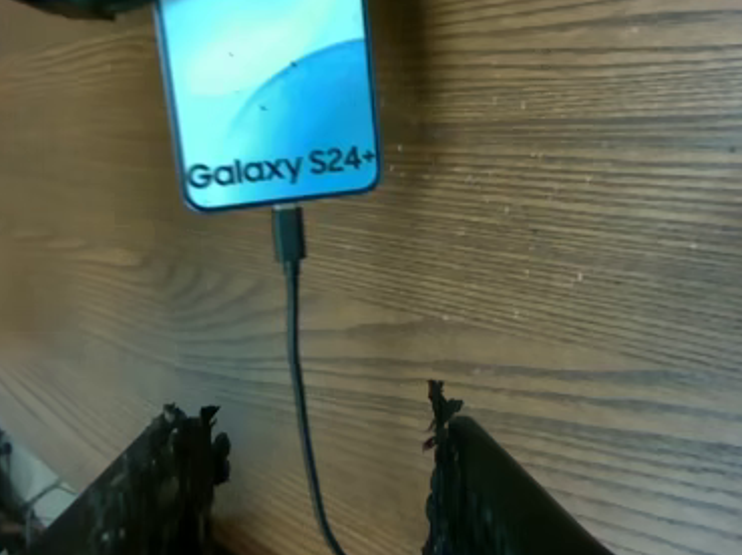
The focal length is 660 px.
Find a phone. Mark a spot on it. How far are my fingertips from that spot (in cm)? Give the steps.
Where the fingertips would meet: pixel (328, 447), depth ≈ 9.5 cm
Phone: pixel (262, 23), depth ≈ 23.2 cm
Ahead = object depth − fingertip depth = 23.2 − 9.5 = 13.7 cm
Right of the fingertips ≈ -2.4 cm
Down from the fingertips ≈ -10.1 cm
Total distance = √(ahead² + right² + down²) = √(13.7² + (-2.4)² + (-10.1)²) = 17.2 cm
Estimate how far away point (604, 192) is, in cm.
24.0
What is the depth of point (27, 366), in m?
0.695
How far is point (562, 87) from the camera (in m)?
0.246
